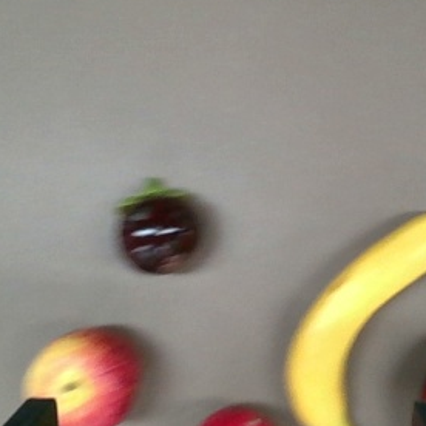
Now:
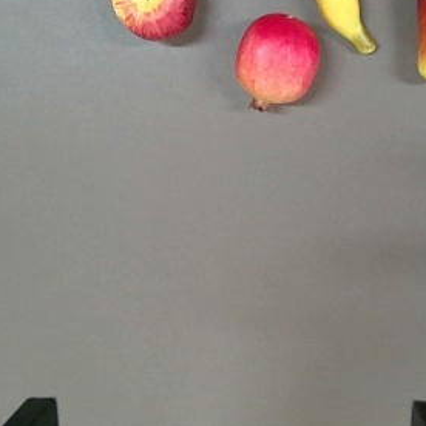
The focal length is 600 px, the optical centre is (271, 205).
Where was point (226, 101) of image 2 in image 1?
out of view
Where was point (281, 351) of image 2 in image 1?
out of view
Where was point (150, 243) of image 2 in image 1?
out of view
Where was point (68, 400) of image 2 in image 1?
out of view
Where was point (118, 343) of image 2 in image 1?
out of view
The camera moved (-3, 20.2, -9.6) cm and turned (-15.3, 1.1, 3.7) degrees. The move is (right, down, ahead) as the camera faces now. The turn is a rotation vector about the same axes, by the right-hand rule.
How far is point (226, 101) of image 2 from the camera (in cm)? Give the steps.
In image 1: out of view, so can't triangulate
Depth ≈ 58.8 cm
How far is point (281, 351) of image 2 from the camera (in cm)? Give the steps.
In image 1: out of view, so can't triangulate
Depth ≈ 64.4 cm
